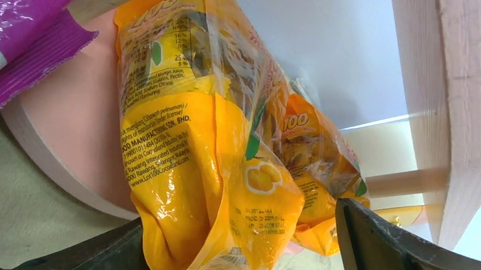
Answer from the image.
The answer for where the packet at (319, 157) is vertically in the image relative to the magenta bag at (33, 37) is down.
To place the packet at the magenta bag at (33, 37), the robot would have to move it horizontally to the left in the image.
the magenta bag at (33, 37) is the destination; in depth from the camera, the packet goes closer
